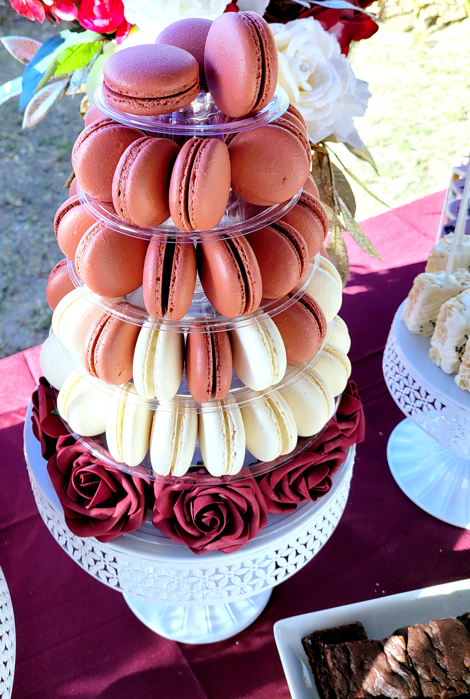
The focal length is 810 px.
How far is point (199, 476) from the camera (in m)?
0.46
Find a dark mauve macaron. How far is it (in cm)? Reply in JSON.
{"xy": [240, 62], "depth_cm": 35.1}
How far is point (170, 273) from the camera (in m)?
0.39
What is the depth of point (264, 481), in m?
0.46
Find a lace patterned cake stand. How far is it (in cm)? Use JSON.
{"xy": [187, 574], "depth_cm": 45.3}
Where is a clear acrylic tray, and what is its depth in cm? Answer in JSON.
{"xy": [195, 308], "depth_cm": 43.3}
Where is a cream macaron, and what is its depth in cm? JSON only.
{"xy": [127, 426], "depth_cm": 43.5}
